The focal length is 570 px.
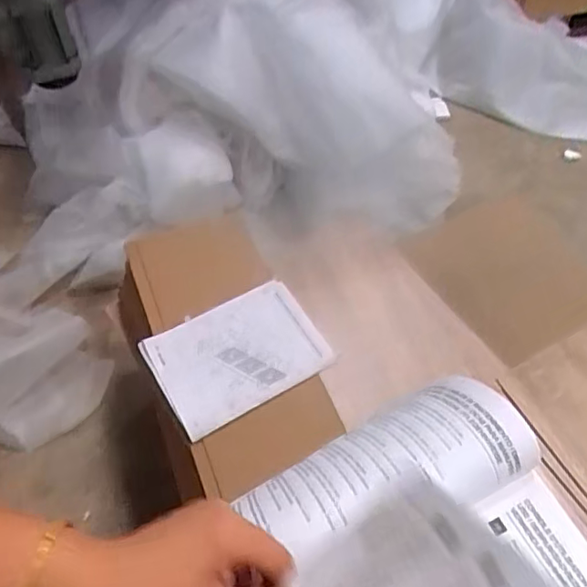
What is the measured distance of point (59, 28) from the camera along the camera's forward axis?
167.7 cm

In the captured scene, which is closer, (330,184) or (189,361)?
(189,361)

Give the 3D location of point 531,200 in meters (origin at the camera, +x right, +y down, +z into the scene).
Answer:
(0.665, -0.258, 1.590)

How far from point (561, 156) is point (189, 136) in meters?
1.145

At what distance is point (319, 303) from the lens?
127.6cm

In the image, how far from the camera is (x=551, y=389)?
0.479m

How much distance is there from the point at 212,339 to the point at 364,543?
706mm

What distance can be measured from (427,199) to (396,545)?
4.458 feet

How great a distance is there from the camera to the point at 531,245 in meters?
1.534

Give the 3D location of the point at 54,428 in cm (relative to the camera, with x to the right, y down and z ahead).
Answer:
(-56.4, 31.9, 134.2)

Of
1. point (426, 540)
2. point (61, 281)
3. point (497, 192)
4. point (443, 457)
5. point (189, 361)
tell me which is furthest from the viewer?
point (497, 192)

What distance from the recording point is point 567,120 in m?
1.822

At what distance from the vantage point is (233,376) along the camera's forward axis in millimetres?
953

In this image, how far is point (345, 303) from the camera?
1.277 meters

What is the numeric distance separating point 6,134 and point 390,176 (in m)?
1.313

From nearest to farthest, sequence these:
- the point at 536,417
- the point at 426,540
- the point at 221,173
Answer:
the point at 426,540
the point at 536,417
the point at 221,173

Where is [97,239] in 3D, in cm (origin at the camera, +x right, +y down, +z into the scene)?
(-50.5, -14.0, 147.3)

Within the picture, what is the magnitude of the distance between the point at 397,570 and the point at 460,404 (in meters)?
0.176

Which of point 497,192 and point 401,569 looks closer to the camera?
point 401,569

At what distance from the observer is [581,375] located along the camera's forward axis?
48.6cm

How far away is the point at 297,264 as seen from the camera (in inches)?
51.48

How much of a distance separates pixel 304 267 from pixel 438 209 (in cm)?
51.9

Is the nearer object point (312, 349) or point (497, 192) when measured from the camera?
point (312, 349)
